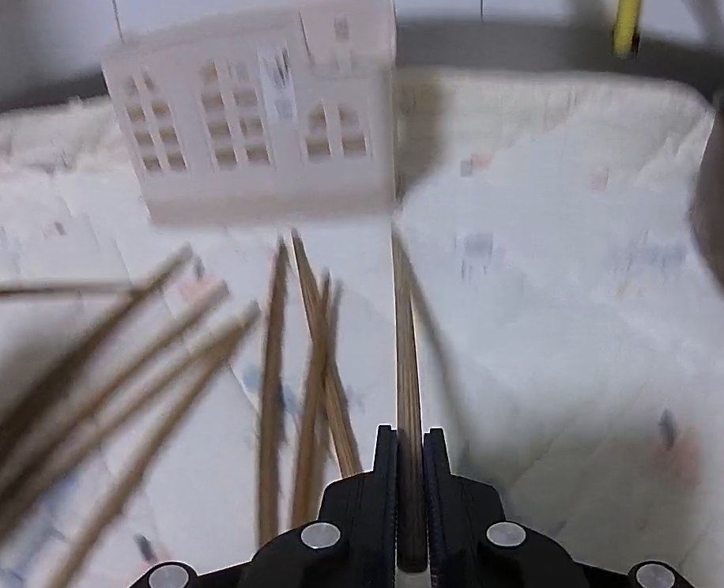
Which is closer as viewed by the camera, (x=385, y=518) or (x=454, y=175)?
(x=385, y=518)

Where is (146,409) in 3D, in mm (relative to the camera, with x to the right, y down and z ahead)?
(-105, 54, 216)

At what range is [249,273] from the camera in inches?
11.30

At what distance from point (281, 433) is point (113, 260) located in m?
0.209

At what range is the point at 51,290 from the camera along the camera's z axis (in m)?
0.304

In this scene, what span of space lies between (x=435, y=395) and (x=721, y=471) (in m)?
0.133

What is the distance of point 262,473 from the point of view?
0.184m

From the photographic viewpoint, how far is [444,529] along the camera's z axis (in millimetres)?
82

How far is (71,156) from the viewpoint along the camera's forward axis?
41.1cm

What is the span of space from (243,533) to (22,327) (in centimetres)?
23.1

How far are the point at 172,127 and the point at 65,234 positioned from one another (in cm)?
15.8

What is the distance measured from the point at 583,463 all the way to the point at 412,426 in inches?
3.39

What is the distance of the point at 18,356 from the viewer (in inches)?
10.10

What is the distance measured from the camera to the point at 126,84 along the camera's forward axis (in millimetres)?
273

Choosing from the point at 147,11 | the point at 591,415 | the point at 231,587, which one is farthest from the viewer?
the point at 147,11

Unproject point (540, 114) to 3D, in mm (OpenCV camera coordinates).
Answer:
(142, -149, 359)

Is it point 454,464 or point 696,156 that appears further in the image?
point 696,156

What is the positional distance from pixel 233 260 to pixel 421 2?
0.261 meters

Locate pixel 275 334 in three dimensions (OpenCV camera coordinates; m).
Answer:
(-0.044, 0.020, 0.243)

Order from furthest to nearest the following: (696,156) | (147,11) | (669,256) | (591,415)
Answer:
(147,11) → (696,156) → (669,256) → (591,415)

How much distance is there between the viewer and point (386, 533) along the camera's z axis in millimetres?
80

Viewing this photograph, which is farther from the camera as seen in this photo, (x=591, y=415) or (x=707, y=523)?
(x=591, y=415)

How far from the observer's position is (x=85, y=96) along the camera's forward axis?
0.391m
